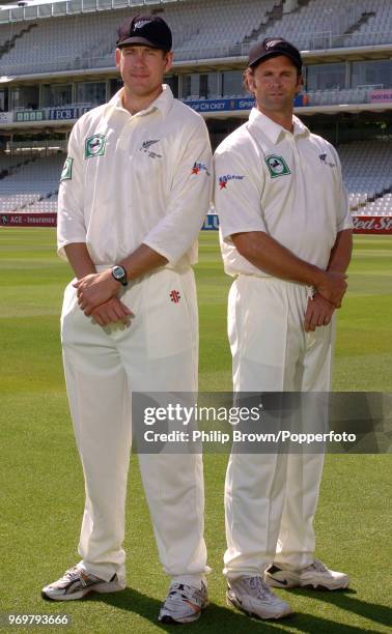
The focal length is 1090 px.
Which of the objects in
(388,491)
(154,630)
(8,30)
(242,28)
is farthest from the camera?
(8,30)

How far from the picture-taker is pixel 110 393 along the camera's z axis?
432 centimetres

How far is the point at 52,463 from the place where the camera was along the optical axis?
6375mm

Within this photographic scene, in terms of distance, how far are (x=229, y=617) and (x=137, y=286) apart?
4.33 feet

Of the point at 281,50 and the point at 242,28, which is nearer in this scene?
the point at 281,50

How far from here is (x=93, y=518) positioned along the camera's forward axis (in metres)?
4.41

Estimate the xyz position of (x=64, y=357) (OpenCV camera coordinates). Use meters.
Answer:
(-0.53, 0.17, 4.39)

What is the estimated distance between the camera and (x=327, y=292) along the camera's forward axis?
4.32 metres

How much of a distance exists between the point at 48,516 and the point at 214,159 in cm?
203

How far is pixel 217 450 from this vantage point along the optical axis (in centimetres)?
668

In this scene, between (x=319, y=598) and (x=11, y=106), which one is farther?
(x=11, y=106)

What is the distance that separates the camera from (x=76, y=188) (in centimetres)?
444

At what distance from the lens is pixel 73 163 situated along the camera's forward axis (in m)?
4.43

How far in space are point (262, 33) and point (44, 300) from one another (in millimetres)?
45676

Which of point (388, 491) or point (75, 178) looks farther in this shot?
point (388, 491)

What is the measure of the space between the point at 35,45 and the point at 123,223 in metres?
67.2

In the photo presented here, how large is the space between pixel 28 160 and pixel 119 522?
64.6 m

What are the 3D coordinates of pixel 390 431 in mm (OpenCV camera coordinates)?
(1282, 756, 7160)

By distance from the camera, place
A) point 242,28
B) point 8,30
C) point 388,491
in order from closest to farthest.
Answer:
point 388,491 → point 242,28 → point 8,30

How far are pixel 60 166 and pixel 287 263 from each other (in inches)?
2411

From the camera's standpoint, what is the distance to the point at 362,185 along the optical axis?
2013 inches

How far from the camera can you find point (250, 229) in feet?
13.9

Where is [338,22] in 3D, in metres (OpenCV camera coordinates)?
(7.28, -15.06, 55.44)
